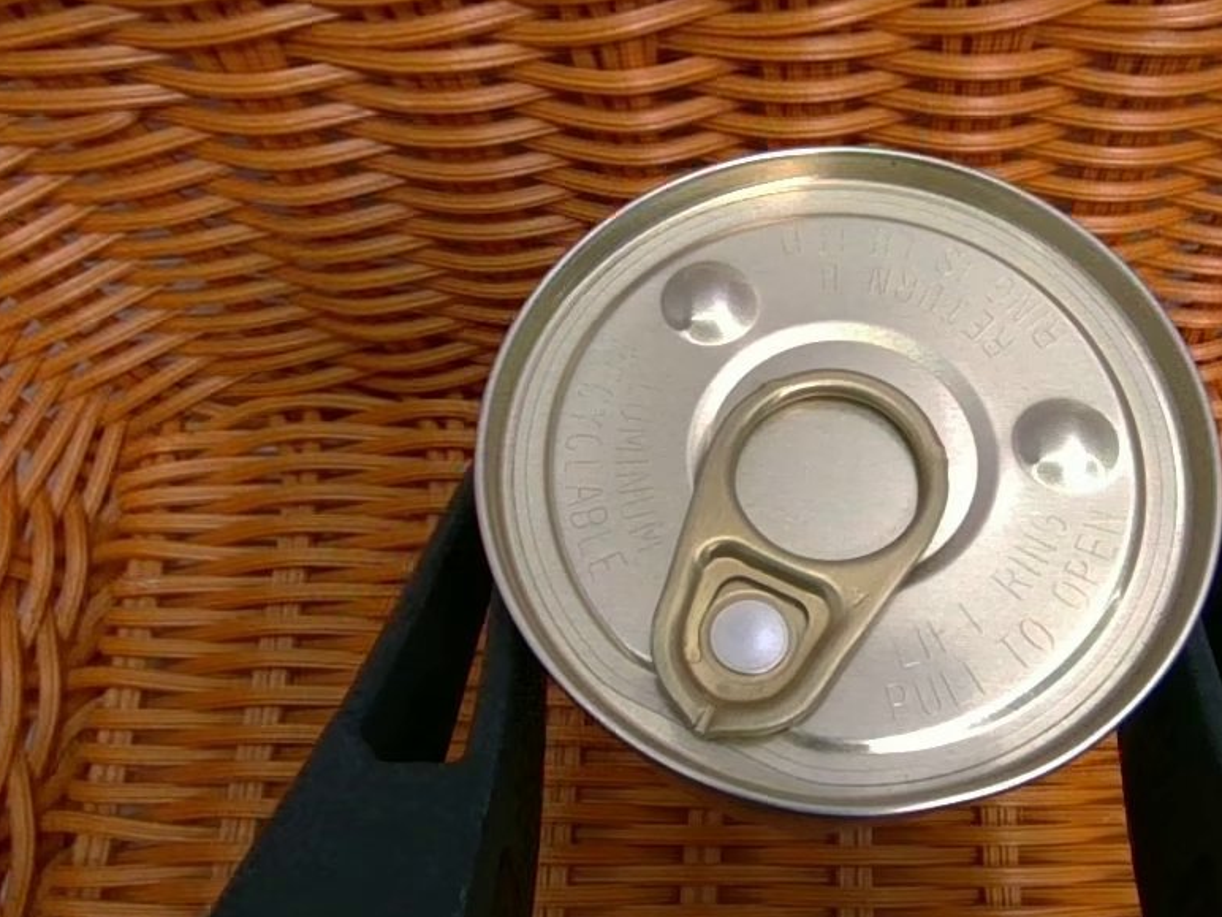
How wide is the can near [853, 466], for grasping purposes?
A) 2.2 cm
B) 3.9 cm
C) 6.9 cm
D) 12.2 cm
C
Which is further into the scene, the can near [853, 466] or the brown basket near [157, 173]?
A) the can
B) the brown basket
B
